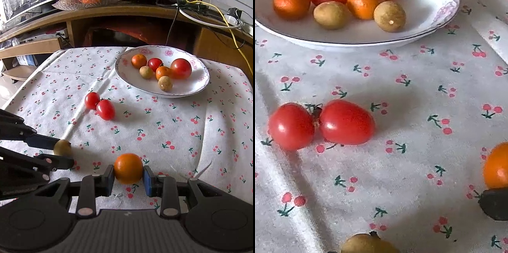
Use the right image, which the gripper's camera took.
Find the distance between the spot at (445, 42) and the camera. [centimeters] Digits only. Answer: 27.5
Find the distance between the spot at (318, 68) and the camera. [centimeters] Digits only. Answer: 24.8
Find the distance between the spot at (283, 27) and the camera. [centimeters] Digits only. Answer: 25.3
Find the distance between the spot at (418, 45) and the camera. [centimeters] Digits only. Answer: 27.0
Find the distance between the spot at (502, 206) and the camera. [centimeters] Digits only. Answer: 15.7
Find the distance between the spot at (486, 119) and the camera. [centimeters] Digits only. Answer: 22.5
